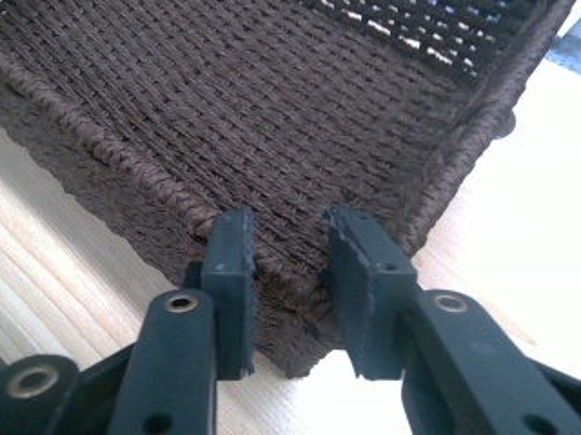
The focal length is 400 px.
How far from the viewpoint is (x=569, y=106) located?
30.8 cm

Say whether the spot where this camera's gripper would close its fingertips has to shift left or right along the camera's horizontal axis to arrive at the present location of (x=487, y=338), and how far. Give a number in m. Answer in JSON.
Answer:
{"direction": "right", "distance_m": 0.032}

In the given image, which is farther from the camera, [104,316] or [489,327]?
[104,316]

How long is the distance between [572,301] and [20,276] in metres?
0.323

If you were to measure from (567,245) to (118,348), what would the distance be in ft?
0.893

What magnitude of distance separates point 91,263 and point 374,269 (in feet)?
0.674

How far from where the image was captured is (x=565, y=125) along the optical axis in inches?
11.77

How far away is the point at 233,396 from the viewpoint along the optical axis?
0.663 ft

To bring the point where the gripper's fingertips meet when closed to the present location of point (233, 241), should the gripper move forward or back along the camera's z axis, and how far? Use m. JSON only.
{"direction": "back", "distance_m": 0.025}

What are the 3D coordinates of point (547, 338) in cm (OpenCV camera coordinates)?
(14.0, 6.6, 22.9)

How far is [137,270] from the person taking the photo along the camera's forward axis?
229 millimetres

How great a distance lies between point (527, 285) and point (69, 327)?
0.868 feet

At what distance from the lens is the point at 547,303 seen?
23.7 cm

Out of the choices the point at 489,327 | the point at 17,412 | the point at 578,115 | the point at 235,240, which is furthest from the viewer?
the point at 578,115

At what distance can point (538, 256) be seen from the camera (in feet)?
0.823

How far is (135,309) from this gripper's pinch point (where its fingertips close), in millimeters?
146

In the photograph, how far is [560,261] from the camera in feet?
0.821

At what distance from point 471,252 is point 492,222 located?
2.8 cm

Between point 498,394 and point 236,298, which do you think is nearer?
point 498,394

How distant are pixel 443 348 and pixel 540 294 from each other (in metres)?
0.215

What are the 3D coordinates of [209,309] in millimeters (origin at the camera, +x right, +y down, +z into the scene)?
(-14, 16, 69)

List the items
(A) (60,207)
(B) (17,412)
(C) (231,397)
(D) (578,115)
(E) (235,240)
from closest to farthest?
1. (B) (17,412)
2. (E) (235,240)
3. (C) (231,397)
4. (A) (60,207)
5. (D) (578,115)

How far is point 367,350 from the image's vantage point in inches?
3.12

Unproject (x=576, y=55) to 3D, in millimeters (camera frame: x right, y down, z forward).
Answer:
(226, -129, 333)

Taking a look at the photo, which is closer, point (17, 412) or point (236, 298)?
point (17, 412)

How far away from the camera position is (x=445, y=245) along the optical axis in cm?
25.0

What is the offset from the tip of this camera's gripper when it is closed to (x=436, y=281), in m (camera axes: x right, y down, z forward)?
(0.086, 0.031, 0.126)
